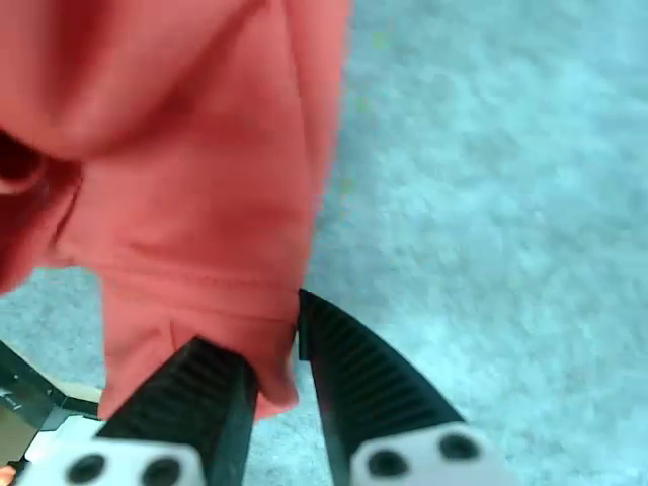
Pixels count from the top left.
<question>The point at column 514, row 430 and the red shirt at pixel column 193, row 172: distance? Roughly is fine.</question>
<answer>about 173 millimetres</answer>
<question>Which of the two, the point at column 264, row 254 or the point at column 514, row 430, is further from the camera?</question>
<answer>the point at column 514, row 430</answer>
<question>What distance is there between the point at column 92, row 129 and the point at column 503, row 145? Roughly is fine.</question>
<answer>about 104 millimetres</answer>
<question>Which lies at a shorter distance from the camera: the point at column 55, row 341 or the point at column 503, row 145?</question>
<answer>the point at column 503, row 145</answer>
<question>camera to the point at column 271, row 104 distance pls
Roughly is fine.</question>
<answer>about 113 millimetres</answer>
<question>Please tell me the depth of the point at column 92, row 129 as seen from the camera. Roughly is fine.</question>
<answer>about 115 millimetres</answer>
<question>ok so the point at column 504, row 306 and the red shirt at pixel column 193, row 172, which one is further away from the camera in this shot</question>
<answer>the point at column 504, row 306</answer>
